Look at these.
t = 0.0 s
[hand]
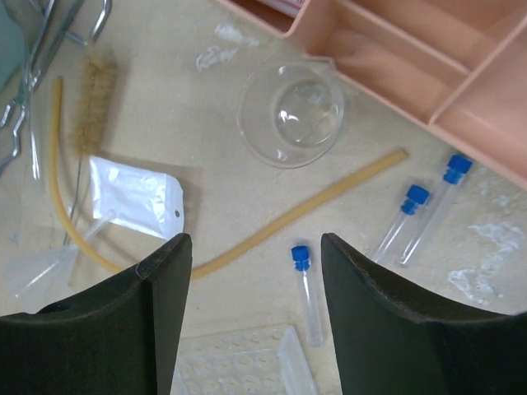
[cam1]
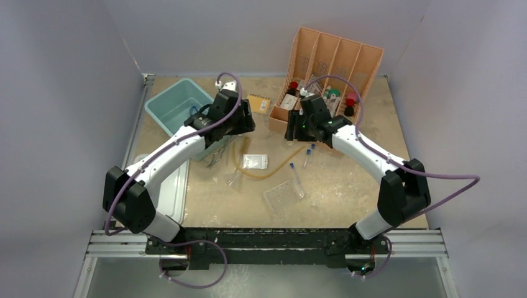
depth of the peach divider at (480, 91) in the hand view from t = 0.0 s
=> ~19.8 centimetres
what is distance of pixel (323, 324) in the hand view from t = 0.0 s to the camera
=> ~28.4 centimetres
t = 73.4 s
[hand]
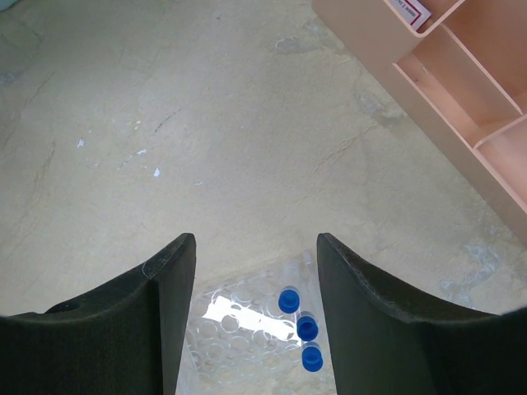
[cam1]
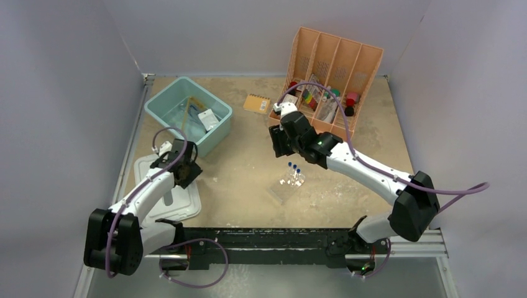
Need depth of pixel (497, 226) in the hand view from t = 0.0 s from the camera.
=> ~23.5 centimetres
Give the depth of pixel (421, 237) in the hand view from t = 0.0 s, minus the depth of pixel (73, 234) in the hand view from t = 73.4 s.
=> -5.9 centimetres
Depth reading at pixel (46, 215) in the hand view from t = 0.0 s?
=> ~33.9 centimetres
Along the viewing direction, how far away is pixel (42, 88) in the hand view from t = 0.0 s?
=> ~30.8 centimetres
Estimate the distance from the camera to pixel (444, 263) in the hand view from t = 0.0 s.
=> ~24.9 centimetres
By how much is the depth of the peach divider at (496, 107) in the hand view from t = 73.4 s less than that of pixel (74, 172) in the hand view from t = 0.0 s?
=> 7.8 centimetres
